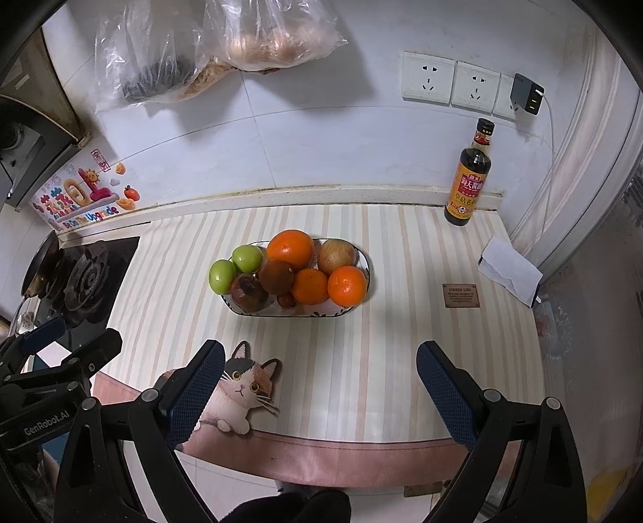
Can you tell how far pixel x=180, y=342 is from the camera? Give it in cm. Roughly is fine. ~43 cm
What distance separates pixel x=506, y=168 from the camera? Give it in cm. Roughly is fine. ~41 cm
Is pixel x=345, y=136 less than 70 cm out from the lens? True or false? true
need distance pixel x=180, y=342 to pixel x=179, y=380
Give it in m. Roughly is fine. ~0.43 m
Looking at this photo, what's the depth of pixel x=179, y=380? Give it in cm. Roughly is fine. ~8 cm
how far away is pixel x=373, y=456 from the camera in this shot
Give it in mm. ~296 mm
